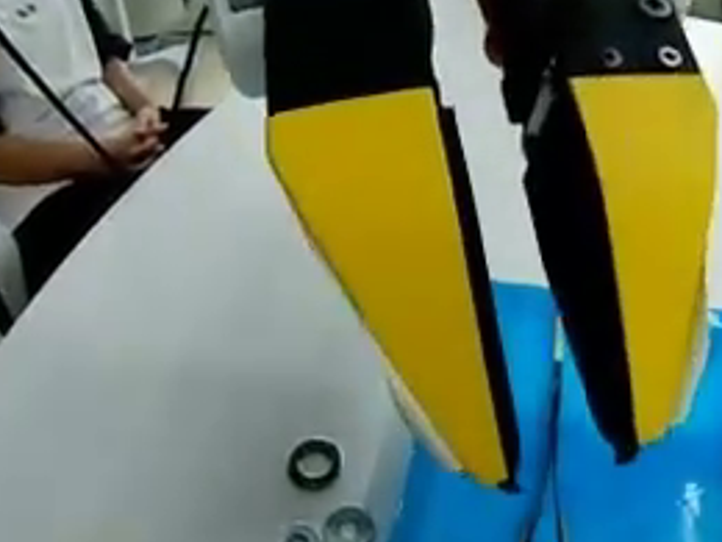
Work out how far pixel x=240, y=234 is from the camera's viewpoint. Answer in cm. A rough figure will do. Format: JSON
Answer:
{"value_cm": 30}
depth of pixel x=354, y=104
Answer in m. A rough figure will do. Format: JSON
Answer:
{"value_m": 0.07}
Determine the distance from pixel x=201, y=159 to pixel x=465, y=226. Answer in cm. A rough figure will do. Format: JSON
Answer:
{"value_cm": 34}
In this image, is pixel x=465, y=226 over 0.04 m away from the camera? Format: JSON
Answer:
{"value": true}
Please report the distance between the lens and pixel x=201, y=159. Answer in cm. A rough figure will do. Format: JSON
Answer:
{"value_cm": 37}
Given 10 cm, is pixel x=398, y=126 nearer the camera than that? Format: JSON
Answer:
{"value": true}
